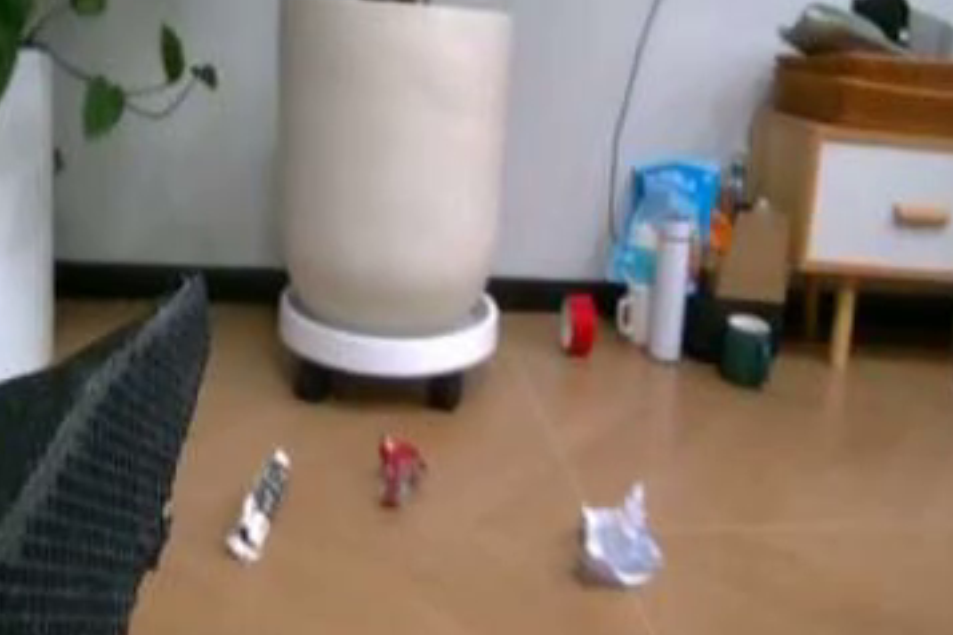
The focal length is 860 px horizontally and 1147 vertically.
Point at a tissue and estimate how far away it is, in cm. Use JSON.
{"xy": [620, 542], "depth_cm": 105.6}
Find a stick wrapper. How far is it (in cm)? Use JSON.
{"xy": [260, 502], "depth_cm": 111.7}
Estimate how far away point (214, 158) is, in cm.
182.6
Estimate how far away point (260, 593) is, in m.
0.991
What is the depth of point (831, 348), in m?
1.861
